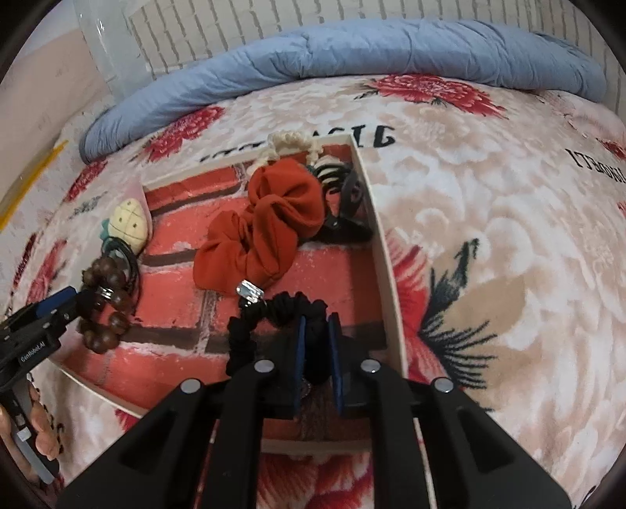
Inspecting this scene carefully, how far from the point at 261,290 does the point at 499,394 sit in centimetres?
16.9

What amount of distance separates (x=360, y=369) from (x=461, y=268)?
11.5cm

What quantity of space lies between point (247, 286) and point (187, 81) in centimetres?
69.2

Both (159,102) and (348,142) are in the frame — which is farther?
(159,102)

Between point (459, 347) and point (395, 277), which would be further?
point (395, 277)

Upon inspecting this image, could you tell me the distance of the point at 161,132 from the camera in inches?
21.05

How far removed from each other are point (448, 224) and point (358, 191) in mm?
78

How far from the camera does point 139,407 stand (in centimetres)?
11.7

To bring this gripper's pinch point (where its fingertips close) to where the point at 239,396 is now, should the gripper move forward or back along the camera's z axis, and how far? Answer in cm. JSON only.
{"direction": "back", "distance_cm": 6.9}

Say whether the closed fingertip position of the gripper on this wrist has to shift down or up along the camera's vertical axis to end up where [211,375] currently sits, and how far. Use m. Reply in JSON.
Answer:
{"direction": "down", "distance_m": 0.040}

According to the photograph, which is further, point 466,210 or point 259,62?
point 259,62

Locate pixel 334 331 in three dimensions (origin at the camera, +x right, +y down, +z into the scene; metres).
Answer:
(0.009, 0.032, 0.101)

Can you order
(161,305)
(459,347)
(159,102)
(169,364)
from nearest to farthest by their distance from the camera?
(459,347), (169,364), (161,305), (159,102)

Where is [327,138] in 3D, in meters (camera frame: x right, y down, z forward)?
(0.013, -0.113, 0.210)

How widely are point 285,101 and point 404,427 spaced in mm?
490

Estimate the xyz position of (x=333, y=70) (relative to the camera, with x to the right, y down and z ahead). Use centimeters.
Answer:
(4.7, -43.9, 44.2)

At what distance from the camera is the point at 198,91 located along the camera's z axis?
484mm

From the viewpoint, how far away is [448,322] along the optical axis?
12.8 centimetres

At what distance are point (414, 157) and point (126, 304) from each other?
305 millimetres

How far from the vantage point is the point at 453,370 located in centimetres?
11.0

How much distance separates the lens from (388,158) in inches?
8.88

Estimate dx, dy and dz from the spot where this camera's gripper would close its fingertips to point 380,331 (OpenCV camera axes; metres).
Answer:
(0.038, 0.007, 0.002)

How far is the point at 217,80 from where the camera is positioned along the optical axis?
0.471m

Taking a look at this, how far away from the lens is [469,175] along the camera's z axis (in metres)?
0.190

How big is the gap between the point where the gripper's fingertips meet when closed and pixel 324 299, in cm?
2.3

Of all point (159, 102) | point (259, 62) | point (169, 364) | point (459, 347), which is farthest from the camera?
point (159, 102)

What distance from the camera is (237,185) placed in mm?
241
